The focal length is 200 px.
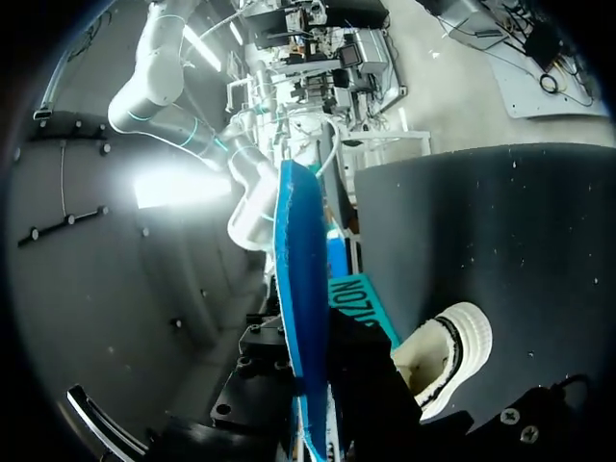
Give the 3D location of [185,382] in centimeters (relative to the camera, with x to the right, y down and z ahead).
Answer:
(-222.4, 254.3, 230.6)

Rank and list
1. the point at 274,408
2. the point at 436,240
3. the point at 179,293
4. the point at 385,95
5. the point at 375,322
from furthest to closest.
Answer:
1. the point at 179,293
2. the point at 385,95
3. the point at 375,322
4. the point at 436,240
5. the point at 274,408

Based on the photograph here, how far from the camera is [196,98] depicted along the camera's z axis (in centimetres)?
292.7

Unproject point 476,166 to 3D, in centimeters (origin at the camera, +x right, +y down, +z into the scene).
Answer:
(14.2, -6.0, 12.6)

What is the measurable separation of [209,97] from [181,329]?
15.525 feet

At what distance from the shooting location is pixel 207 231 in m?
3.693

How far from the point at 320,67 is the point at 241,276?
4688 millimetres

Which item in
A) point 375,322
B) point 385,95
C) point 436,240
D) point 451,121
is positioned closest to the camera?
point 436,240

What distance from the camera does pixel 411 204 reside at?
0.911 ft

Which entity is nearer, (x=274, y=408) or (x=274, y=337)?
(x=274, y=408)

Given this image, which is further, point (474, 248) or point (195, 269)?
point (195, 269)

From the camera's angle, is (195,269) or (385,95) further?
(195,269)

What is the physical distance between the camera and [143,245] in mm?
2120

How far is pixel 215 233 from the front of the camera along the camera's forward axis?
3.935m

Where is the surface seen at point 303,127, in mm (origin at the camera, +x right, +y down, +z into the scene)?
(-230, -2609, 4392)

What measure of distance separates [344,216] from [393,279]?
3.183ft

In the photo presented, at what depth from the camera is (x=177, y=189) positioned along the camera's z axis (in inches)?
80.66

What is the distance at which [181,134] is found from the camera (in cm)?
37.9

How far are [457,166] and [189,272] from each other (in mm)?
3802

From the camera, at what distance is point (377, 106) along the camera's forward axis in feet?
5.604

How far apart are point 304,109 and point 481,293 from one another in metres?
4.069

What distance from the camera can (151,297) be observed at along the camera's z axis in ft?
7.072

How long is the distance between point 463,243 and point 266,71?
6.103 ft
